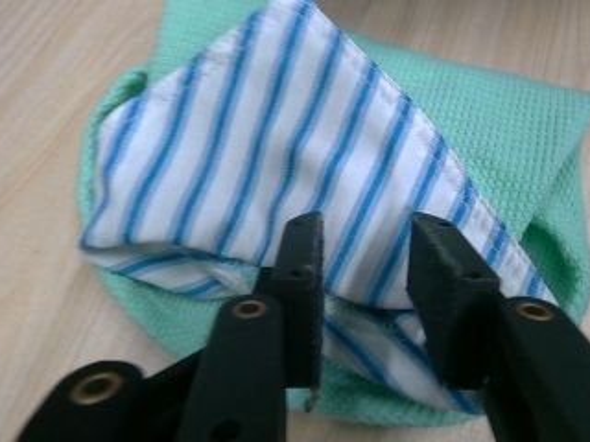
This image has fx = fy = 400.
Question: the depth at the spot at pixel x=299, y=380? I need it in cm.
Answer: Approximately 7.1 cm.

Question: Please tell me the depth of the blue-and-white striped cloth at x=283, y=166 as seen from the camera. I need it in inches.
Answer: Approximately 4.8 in.

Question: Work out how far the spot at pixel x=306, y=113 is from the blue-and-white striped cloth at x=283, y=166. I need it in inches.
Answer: Approximately 0.7 in.

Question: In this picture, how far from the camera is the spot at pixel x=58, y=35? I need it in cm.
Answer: Approximately 18.1 cm.

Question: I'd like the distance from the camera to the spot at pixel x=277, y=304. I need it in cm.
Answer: Approximately 7.0 cm.

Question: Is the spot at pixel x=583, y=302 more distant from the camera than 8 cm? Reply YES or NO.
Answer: YES.

